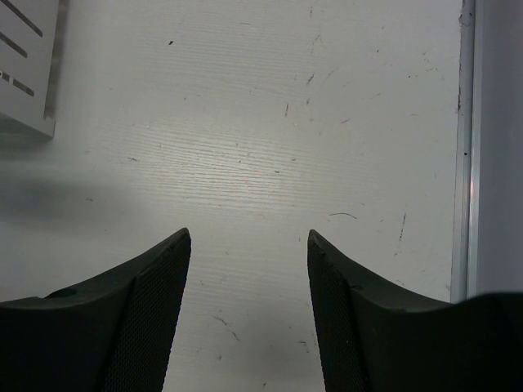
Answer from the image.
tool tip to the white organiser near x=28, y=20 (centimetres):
32
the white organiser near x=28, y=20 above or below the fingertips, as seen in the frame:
above
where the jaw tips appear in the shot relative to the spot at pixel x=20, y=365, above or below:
above
